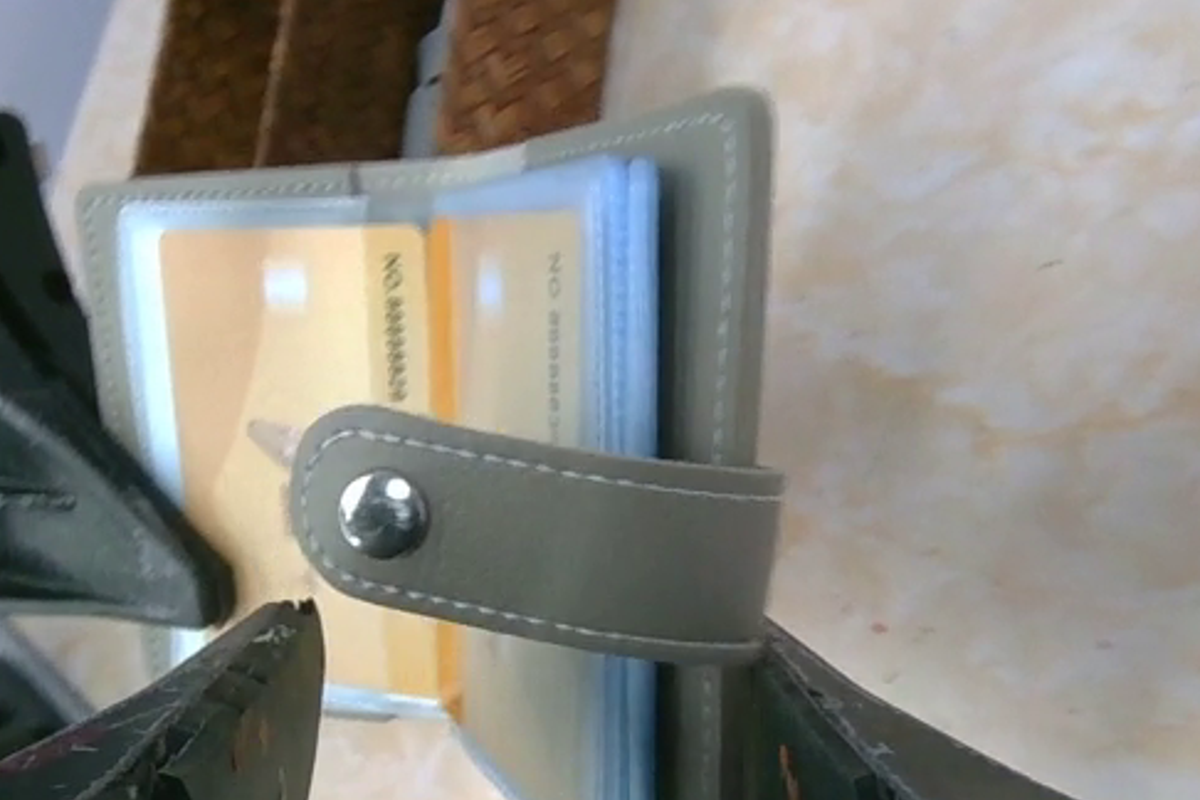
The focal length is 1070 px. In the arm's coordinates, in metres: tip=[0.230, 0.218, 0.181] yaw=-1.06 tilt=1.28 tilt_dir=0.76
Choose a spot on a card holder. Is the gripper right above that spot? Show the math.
Card holder: pixel (591, 551)
Going straight down, the gripper lands at: (945, 715)
Error right in the image: about 0.035 m, ignoring height (the point only appears left of the landing spot because of the viewpoint)
Error up in the image: about -0.001 m
Image right, in the arm's axes = (cos(yaw), sin(yaw)) = (cos(-1.06), sin(-1.06)) = (0.489, -0.872)
Image up, in the arm's axes = (-sin(yaw), cos(yaw)) = (0.872, 0.489)
Move = error right * image right + error up * image up = 0.035 * (0.489, -0.872) + (-0.001) * (0.872, 0.489) = (0.016, -0.031) m
Goal = tip + move = (0.230, 0.218) + (0.016, -0.031) = (0.246, 0.187) m
Length of the move = sqrt(0.016^2 + (-0.031)^2) = 0.035 m
Lined up (within 0.02 m)? 0.035 >= 0.02, so no
